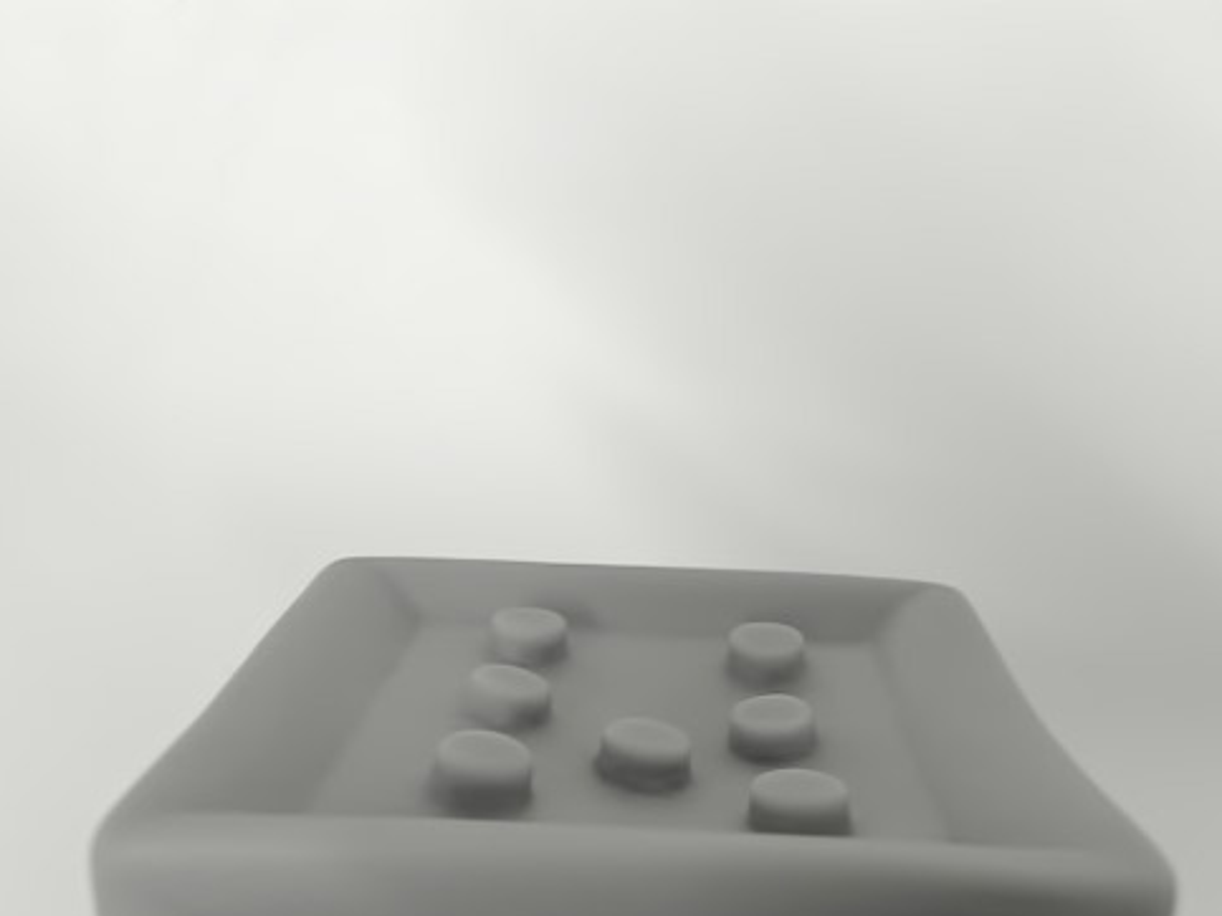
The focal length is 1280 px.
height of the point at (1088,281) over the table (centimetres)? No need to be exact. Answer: Approx. 0 cm.
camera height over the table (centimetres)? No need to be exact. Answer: Approx. 24 cm.
